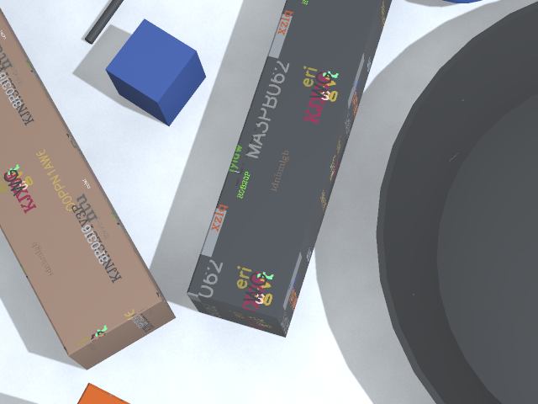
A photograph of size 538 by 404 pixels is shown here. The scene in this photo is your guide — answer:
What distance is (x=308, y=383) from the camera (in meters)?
0.579

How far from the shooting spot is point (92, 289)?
1.853 feet

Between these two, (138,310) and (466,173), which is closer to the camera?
(138,310)

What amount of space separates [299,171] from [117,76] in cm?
10.2

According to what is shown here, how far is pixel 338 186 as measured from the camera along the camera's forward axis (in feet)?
1.990

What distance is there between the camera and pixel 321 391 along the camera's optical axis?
1.895 ft

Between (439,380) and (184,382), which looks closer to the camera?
(439,380)

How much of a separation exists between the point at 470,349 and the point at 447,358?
0.020m

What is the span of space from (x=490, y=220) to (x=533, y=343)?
0.197ft

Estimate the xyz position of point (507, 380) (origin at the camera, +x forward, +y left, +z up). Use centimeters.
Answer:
(56.7, -10.6, -7.9)

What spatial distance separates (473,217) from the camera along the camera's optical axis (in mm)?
591

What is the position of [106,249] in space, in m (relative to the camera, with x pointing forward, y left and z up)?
(0.570, 0.073, -0.021)

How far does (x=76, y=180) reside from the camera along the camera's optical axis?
1.907 feet

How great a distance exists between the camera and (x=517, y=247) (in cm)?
58.5

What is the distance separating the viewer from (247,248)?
562 millimetres

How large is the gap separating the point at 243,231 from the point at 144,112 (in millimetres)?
100
